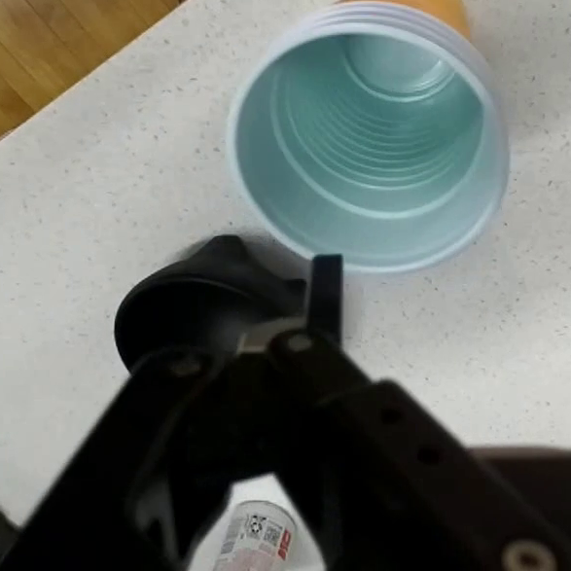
- width of the cup in scene (centimetres): 9.7
- range to the cup (centimetres): 30.8
